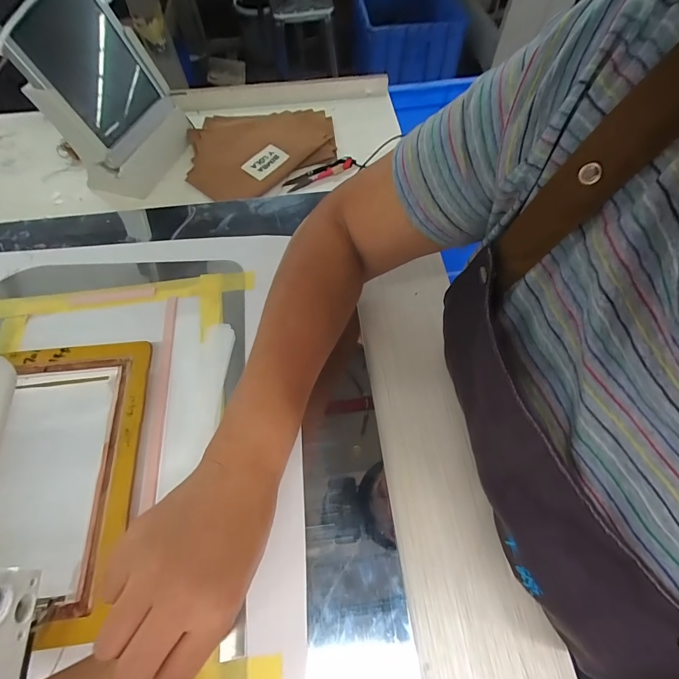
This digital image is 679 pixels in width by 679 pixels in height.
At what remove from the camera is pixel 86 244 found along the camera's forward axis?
435mm

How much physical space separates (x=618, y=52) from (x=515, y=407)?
180mm

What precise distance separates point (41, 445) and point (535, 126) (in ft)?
1.470

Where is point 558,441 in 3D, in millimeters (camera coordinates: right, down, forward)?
(134, 63, 223)

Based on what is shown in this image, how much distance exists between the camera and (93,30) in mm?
472

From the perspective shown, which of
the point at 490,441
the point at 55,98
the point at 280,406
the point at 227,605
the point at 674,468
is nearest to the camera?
the point at 674,468

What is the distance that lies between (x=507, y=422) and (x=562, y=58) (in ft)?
0.655

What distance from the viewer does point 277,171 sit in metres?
0.503

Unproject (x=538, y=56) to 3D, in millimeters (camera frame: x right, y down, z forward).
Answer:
(110, -156, 201)

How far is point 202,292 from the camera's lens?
396 mm

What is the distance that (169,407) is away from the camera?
0.339m

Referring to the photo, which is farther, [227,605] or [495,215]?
[495,215]

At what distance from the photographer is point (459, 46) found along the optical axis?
196.0 cm

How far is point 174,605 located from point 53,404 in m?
0.256

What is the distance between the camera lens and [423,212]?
275 mm

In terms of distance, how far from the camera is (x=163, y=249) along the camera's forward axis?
0.426 metres

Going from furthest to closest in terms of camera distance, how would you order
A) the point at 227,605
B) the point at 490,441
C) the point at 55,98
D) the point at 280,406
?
the point at 55,98 > the point at 280,406 > the point at 490,441 > the point at 227,605

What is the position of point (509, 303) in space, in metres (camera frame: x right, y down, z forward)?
(0.113, -0.024, 0.241)

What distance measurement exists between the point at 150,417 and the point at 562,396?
0.325 meters

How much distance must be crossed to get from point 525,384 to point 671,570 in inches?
4.28

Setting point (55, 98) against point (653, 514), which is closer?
point (653, 514)

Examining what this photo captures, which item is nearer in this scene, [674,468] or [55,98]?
[674,468]

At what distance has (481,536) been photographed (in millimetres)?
298
